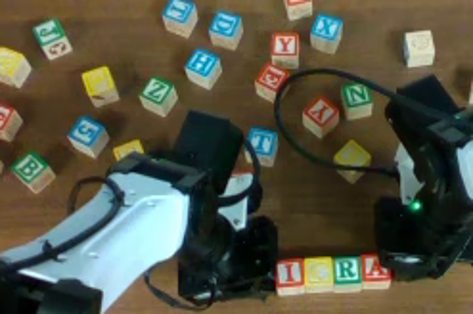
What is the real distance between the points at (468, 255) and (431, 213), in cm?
7.2
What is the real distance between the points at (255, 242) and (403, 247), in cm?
14.0
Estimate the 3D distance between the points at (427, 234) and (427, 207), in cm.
2.6
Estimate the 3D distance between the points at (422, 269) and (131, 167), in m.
0.308
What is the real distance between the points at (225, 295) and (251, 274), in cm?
3.8
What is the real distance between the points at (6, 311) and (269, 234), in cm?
35.0
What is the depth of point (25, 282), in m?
0.499
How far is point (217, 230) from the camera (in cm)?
77.6
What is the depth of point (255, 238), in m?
0.836
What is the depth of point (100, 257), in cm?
53.8
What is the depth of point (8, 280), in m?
0.501
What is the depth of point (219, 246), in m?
0.782
